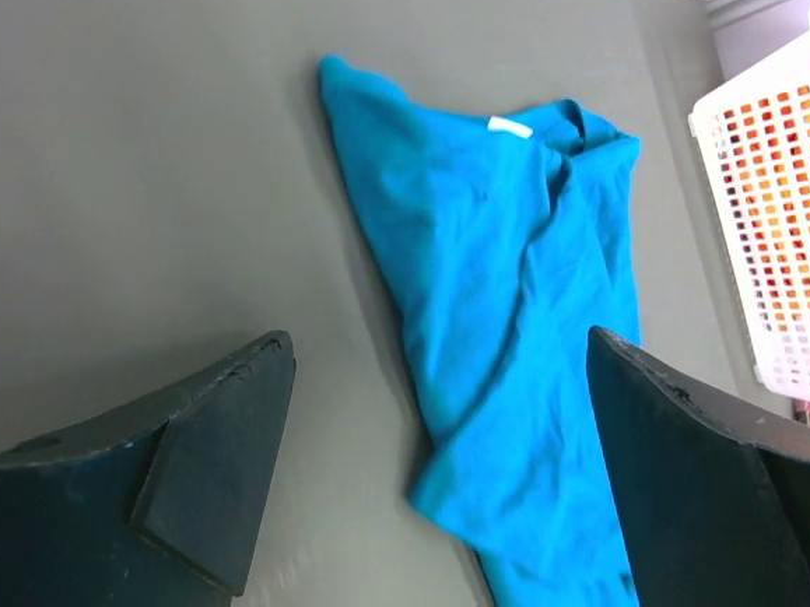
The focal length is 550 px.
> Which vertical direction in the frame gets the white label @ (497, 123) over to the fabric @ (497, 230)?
down
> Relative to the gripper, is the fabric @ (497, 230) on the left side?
no
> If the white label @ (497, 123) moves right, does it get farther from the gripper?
yes
